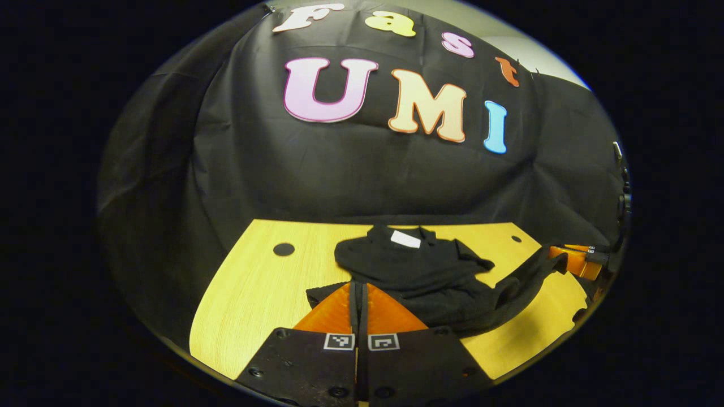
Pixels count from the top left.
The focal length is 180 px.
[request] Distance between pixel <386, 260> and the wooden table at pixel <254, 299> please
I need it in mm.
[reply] About 271 mm apart.
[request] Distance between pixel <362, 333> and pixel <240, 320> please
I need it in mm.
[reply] About 247 mm apart.
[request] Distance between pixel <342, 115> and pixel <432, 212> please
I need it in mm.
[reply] About 540 mm apart.
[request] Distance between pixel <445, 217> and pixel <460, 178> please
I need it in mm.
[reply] About 202 mm apart.
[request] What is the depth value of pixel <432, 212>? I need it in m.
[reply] Looks like 0.70 m.
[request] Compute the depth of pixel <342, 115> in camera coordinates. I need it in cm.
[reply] Estimated at 50 cm.
